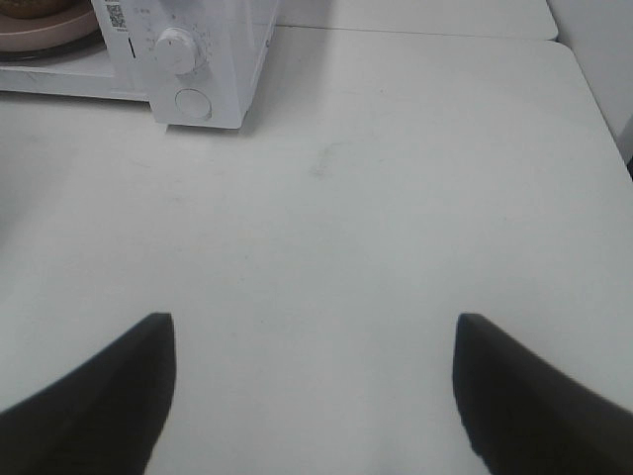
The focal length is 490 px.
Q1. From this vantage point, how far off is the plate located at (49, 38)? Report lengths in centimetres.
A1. Looks like 52.3 centimetres.

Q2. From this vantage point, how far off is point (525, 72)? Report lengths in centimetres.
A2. Looks like 61.5 centimetres.

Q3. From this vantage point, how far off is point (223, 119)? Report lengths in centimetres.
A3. Looks like 51.2 centimetres.

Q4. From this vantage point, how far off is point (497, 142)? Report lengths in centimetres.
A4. Looks like 52.8 centimetres.

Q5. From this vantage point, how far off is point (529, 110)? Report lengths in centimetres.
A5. Looks like 56.6 centimetres.

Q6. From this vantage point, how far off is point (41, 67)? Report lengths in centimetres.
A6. Looks like 53.3 centimetres.

